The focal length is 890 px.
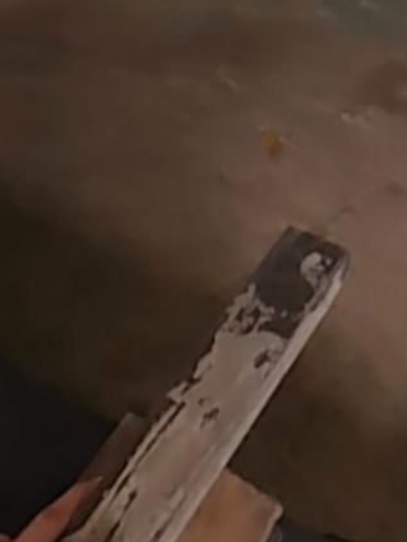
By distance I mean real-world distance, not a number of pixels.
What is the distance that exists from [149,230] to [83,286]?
0.09 metres

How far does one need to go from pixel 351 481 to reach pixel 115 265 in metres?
0.31

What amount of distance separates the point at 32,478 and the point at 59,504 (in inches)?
4.17

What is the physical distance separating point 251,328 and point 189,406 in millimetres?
67

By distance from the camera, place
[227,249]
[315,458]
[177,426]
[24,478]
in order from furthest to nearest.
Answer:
[227,249]
[315,458]
[24,478]
[177,426]

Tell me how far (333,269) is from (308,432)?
0.23 m

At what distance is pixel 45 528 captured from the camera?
1.753 feet

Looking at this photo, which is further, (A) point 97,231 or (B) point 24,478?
(A) point 97,231

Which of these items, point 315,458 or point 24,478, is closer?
point 24,478

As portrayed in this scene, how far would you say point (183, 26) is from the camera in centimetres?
105.5

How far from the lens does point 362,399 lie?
2.597 ft

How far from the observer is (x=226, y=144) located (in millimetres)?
944

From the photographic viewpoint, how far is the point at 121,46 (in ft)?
3.41

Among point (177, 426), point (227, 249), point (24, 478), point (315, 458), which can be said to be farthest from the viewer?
point (227, 249)

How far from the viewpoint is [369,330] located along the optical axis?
81.9cm

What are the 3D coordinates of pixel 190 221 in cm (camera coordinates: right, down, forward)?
(-1.3, -5.1, 91.4)

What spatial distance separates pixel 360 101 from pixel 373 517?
0.44m

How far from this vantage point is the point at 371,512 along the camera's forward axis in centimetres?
74.6

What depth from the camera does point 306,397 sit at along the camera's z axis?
80.2cm

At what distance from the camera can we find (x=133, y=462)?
1.817ft

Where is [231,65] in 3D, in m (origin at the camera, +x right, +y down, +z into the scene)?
(0.032, -0.237, 1.016)

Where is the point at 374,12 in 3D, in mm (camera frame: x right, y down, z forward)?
(205, -312, 1042)
